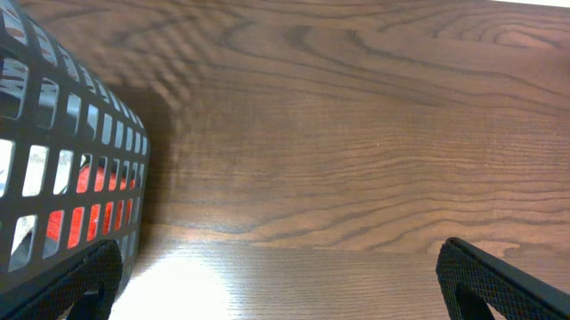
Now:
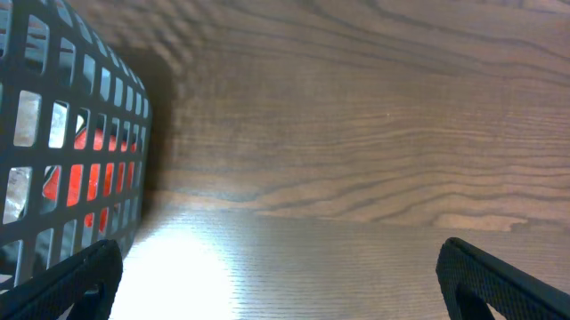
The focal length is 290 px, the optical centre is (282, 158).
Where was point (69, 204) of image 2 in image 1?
[70, 244]
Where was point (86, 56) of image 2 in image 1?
[91, 106]
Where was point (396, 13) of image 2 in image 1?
[381, 50]
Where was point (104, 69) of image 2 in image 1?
[106, 115]
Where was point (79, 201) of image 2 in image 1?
[80, 241]
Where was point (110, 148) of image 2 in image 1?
[110, 188]
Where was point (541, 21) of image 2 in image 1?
[515, 55]
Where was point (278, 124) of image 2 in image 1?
[272, 156]
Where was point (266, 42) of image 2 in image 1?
[260, 79]
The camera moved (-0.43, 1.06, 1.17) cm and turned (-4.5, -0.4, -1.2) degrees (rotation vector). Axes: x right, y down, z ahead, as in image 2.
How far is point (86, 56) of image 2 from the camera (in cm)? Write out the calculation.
Match in image 1: (91, 106)
Lens distortion: small
Corrected for the turn = (91, 106) rotated by (4.5, 0.4, 1.2) degrees = (92, 78)
Disparity in y = 78 - 56 = 22 px
Pixels from centre = 78 - 158 = -80 px
Depth = (focal length × move down - pixels from centre × move ahead) / disparity = (290 × 1.06 - (-80) × 1.17) / 22 = (307.4 - (-93.6)) / 22 = 401 / 22 = 18.2 cm
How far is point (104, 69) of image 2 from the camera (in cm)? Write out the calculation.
Match in image 1: (106, 115)
Lens distortion: small
Corrected for the turn = (106, 115) rotated by (4.5, 0.4, 1.2) degrees = (107, 88)
Disparity in y = 88 - 69 = 19 px
Pixels from centre = 88 - 158 = -70 px
Depth = (focal length × move down - pixels from centre × move ahead) / disparity = (290 × 1.06 - (-70) × 1.17) / 19 = (307.4 - (-81.9)) / 19 = 389.3 / 19 = 20.5 cm
